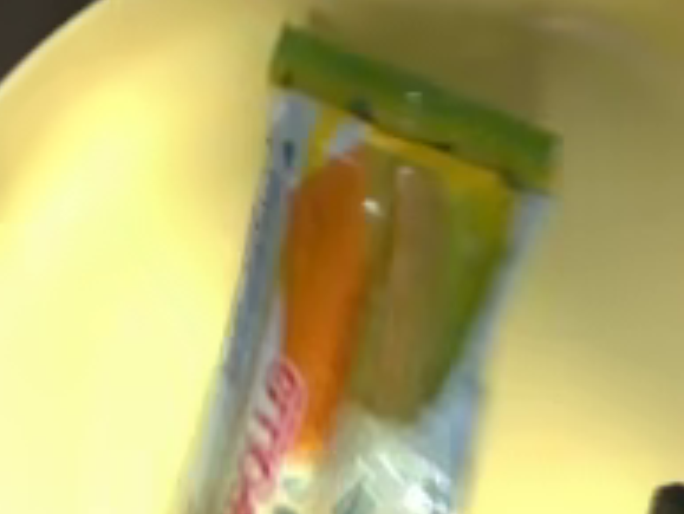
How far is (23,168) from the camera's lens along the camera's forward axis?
191mm

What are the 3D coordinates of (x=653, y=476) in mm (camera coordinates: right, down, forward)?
(51, 36, 202)

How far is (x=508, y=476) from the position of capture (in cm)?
20.1

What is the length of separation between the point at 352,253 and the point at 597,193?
4.6cm

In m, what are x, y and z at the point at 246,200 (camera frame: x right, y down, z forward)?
(-0.017, -0.010, 0.200)

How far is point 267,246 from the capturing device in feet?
0.624

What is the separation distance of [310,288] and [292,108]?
31 mm

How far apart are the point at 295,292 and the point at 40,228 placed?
0.150ft

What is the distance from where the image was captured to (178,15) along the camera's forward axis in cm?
19.2

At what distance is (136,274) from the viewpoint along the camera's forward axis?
198 millimetres

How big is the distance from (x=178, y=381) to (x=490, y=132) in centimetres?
6.7

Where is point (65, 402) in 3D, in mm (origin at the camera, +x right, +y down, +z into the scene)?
(-48, 25, 195)

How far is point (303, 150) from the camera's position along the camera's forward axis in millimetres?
192

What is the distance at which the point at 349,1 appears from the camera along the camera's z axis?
0.644 ft

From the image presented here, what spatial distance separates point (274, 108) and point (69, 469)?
0.071 m

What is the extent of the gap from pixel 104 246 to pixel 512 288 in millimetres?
69

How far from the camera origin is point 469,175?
19.0cm

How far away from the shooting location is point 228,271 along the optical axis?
199mm
